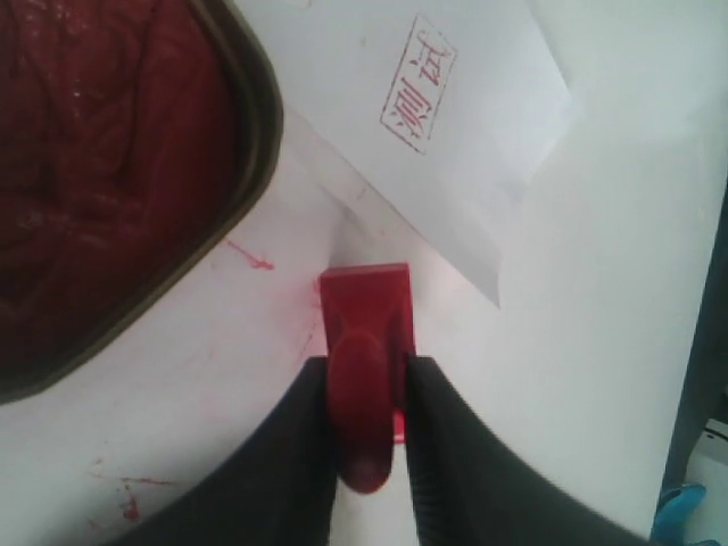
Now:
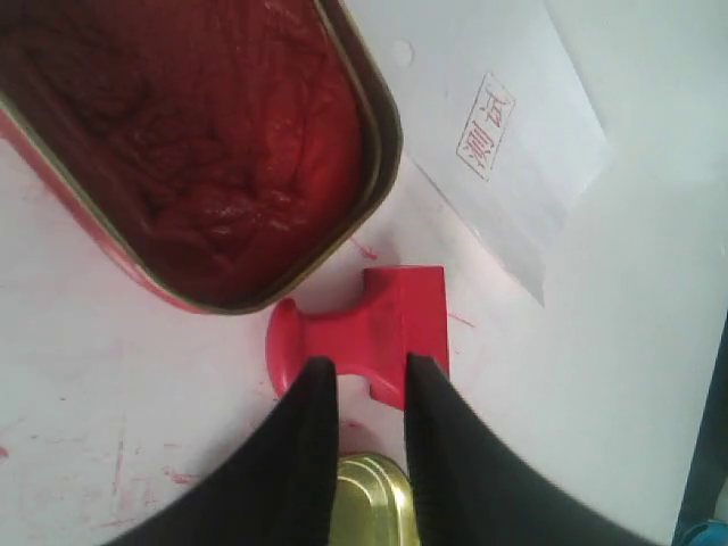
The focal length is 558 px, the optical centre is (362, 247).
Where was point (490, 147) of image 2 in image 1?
[427, 111]
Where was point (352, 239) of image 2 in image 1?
[230, 244]
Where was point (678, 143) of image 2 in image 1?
[653, 95]
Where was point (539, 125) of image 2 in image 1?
[489, 80]
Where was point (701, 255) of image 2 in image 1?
[679, 222]
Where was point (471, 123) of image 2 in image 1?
[399, 81]
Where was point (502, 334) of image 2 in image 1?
[448, 343]
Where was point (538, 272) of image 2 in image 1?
[492, 262]
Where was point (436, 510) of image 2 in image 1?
on the gripper
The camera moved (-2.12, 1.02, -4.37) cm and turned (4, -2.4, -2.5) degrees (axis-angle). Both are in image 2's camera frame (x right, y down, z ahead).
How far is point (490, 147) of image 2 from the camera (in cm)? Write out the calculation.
Match in image 1: (427, 111)
Lens distortion: small
With the camera's turn undone = (427, 111) rotated by (-4, 2.4, 2.5) degrees = (455, 154)
Disparity in x = 455 - 490 = -35 px
Pixels from centre = 455 - 362 = 93 px
Depth = (focal length × move right - pixels from centre × move ahead) / disparity = (558 × (-2.12) - 93 × (-4.37)) / (-35) = (-1182.96 - (-406.41)) / (-35) = -776.55 / (-35) = 22.2 cm
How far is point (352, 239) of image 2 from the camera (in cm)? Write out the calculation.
Match in image 1: (230, 244)
Lens distortion: small
With the camera's turn undone = (230, 244) rotated by (-4, 2.4, 2.5) degrees = (254, 278)
Disparity in x = 254 - 352 = -98 px
Pixels from centre = 254 - 362 = -108 px
Depth = (focal length × move right - pixels from centre × move ahead) / disparity = (558 × (-2.12) - (-108) × (-4.37)) / (-98) = (-1182.96 - 471.96) / (-98) = -1654.92 / (-98) = 16.9 cm
